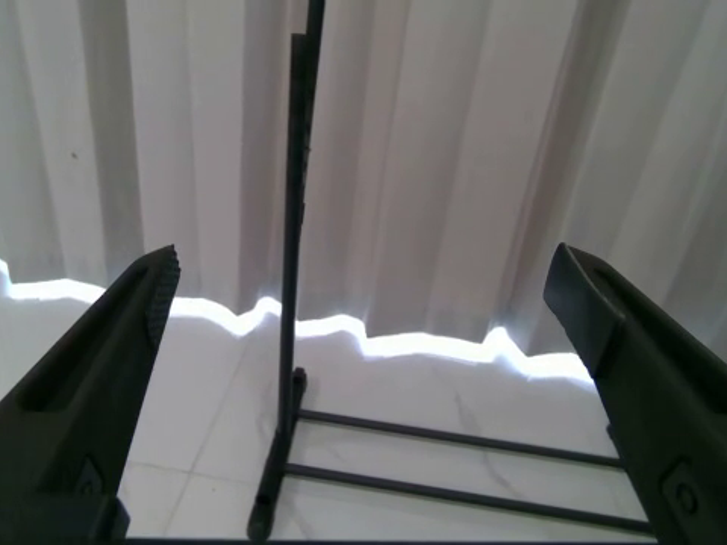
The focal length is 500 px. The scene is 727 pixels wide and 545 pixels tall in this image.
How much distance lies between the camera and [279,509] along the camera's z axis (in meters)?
0.837

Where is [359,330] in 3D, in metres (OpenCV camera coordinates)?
(-0.013, 0.154, 1.301)

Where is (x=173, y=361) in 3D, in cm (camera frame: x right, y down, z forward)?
(-44.0, 20.5, 110.2)

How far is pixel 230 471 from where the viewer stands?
0.886 metres

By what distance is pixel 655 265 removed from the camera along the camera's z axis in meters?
1.220

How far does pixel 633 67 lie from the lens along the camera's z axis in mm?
1024

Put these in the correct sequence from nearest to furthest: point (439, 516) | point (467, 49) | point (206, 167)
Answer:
point (439, 516)
point (467, 49)
point (206, 167)

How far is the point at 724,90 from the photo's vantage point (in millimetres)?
1033

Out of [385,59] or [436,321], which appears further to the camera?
[436,321]

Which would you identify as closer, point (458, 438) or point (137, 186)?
point (458, 438)

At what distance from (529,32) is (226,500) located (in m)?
1.056

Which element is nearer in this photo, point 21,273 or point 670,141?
point 670,141

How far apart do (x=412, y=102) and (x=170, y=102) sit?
0.555m

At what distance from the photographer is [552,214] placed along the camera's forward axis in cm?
117.7

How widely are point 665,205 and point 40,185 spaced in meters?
1.517

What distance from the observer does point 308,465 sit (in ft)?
3.053

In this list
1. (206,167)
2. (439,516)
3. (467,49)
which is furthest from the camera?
(206,167)

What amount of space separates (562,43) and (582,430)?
0.816 m

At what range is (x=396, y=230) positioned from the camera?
1.202 m

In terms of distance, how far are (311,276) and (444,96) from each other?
54.4 cm

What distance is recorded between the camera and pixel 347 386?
44.57 inches

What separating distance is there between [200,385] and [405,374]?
477 millimetres

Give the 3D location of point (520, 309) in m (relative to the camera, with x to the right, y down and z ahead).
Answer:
(0.398, 0.096, 1.300)
